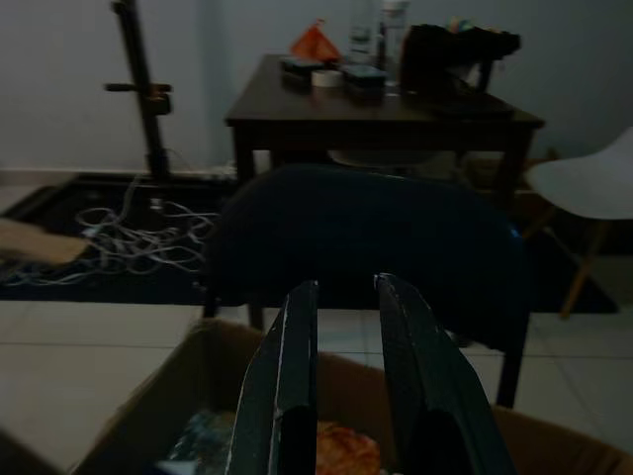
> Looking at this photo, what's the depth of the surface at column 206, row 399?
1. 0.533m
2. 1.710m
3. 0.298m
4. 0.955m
1. 0.533m
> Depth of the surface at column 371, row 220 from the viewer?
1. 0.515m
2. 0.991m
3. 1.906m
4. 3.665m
1. 0.515m
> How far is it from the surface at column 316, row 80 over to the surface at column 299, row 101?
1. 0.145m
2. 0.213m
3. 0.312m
2. 0.213m
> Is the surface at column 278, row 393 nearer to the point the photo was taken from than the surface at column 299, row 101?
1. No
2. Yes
2. Yes
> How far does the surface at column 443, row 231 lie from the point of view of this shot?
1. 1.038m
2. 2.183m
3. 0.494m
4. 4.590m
3. 0.494m
